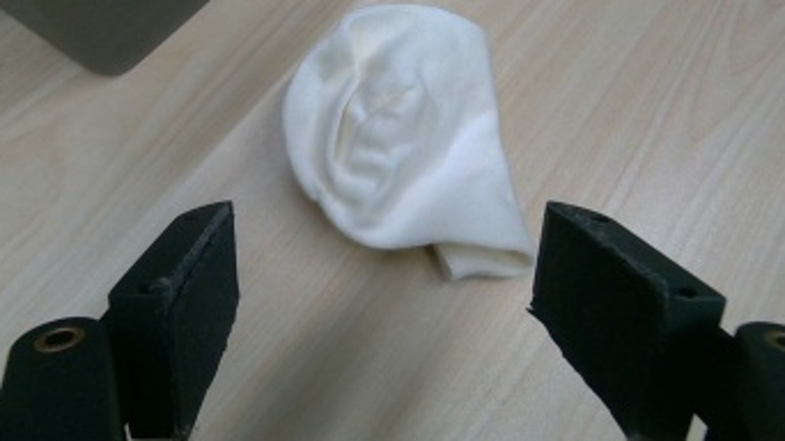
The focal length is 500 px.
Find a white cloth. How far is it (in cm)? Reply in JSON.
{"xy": [389, 104], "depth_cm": 15.1}
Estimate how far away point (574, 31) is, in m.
0.20
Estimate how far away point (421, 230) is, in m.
0.15
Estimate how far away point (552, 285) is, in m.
0.09
